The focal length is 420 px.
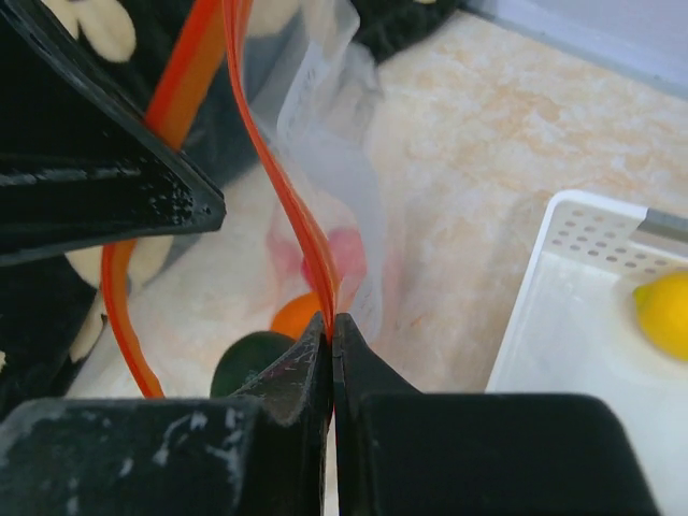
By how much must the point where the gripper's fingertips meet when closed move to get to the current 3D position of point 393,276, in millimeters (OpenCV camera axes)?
(51, -6, 248)

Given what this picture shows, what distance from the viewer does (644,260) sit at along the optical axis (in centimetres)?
33.4

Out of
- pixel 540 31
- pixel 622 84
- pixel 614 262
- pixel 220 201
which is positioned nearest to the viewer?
pixel 220 201

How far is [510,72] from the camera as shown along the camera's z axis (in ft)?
1.538

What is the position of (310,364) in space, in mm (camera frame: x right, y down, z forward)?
(-8, 23, 94)

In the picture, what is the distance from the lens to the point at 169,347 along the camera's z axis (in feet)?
1.323

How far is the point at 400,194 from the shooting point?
430mm

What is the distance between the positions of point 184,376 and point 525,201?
36.4cm

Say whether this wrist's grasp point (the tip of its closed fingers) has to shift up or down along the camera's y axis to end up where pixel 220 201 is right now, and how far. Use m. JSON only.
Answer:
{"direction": "up", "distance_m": 0.041}

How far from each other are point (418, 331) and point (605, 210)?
174 millimetres

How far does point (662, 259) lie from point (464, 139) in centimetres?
21.3

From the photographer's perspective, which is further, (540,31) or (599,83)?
(540,31)

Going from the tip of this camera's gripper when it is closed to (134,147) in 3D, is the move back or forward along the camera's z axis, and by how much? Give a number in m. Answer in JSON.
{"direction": "back", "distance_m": 0.027}

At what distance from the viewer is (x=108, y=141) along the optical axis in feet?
0.385

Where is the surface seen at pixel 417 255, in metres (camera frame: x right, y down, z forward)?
(0.070, -0.006, 0.402)

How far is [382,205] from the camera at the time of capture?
0.428 metres

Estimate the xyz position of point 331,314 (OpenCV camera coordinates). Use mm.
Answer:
(-4, 17, 135)

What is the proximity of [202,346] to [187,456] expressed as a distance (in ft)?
1.290

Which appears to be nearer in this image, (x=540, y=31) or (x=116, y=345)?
(x=116, y=345)

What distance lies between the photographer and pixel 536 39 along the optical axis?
1.601 feet

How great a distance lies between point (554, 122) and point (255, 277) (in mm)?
348

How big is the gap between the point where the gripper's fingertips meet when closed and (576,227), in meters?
0.270

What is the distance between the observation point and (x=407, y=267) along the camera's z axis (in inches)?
15.71

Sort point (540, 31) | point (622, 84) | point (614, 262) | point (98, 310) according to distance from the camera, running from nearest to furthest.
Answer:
point (614, 262), point (98, 310), point (622, 84), point (540, 31)

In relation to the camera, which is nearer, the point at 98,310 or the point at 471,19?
the point at 98,310

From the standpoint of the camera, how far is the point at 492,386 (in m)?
0.281

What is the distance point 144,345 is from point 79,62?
352 millimetres
